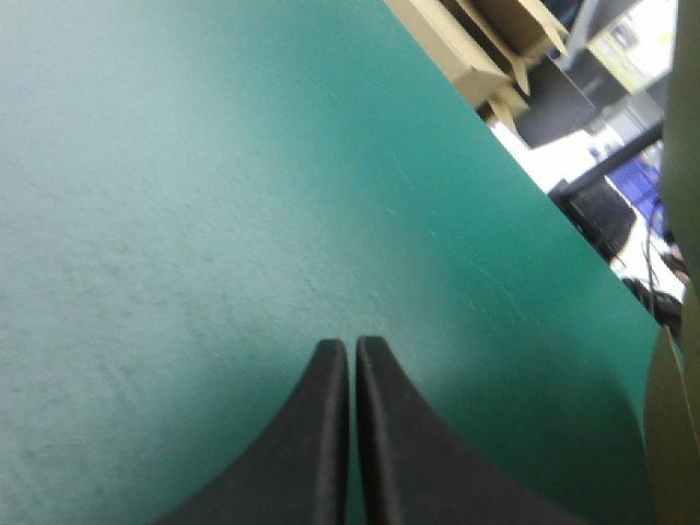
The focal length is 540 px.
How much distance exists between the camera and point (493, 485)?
67mm

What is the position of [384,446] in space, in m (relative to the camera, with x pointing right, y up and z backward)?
(0.005, -0.030, -0.077)

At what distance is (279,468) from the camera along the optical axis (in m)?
0.071

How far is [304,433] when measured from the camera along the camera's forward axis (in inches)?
3.12

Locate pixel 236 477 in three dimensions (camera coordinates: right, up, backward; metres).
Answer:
(-0.014, -0.031, -0.069)

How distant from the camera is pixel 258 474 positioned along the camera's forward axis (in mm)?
70

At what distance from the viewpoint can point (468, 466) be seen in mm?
71

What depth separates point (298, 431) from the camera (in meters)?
0.080

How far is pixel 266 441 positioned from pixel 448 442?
2.6cm

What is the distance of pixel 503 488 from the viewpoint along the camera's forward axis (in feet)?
0.219

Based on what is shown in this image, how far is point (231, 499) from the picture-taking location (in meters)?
0.064

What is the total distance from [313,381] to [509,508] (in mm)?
44

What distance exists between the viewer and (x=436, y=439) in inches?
3.07

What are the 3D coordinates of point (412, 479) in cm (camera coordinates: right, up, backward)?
(0.8, -3.0, -6.7)
